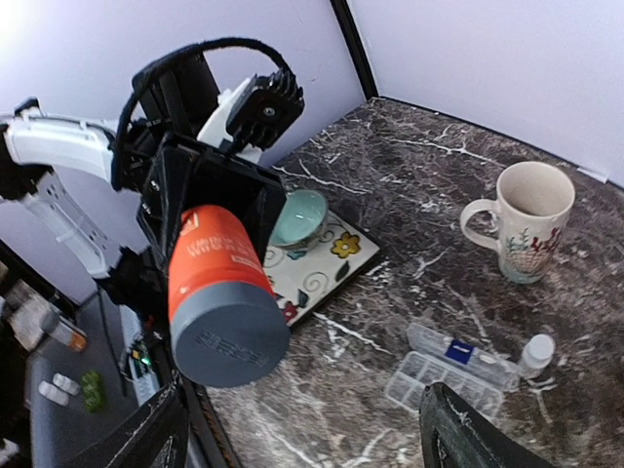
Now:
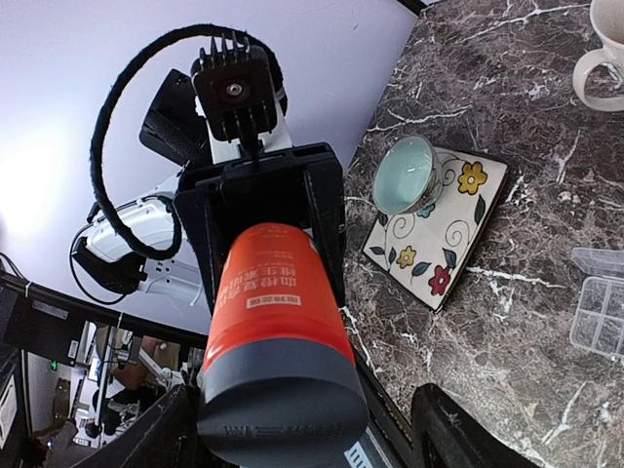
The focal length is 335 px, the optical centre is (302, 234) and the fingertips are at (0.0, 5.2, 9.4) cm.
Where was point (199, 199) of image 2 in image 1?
[185, 162]
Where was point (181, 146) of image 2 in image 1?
[174, 109]
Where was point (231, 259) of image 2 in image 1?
[200, 221]
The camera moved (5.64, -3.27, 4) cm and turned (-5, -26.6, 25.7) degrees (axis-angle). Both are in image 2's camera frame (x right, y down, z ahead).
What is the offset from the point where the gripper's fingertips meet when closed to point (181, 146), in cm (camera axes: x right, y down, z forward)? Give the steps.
Match in image 1: (174, 109)
Lens distortion: too large to triangulate
Depth: about 25.1 cm
Right of the camera: about -9.7 cm
Down from the camera: about -7.1 cm
From the fingertips = (right, down, depth) - fingertips = (-9.7, -7.1, 25.1) - (0.0, 5.2, 9.4) = (-9.7, -12.3, 15.7) cm
Between the fingers? no
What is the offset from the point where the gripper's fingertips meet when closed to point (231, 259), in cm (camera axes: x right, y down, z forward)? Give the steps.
Match in image 1: (200, 221)
Lens distortion: small
Without the rotation = (200, 221) rotated by (5, 26.6, -25.7) degrees = (352, 203)
Shift in x = 352 - 231 = 121 px
Pixels from centre = 352 - 302 = 50 px
Depth = (focal length * move right - pixels from centre * move ahead) / shift = (335 * 5.64 - 50 * 4) / 121 = (1889.4 - 200) / 121 = 1689.4 / 121 = 14.0 cm
Right of the camera = (x - centre x) * depth / focal length = (231 - 302) * 14.0 / 335 = -3.0 cm
Down from the camera = (y - centre y) * depth / focal length = (259 - 234) * 14.0 / 335 = 1.0 cm
From the fingertips = (right, down, depth) - fingertips = (-3.0, 1.0, 14.0) - (0.0, 5.2, 9.4) = (-3.0, -4.2, 4.6) cm
Between the fingers? no
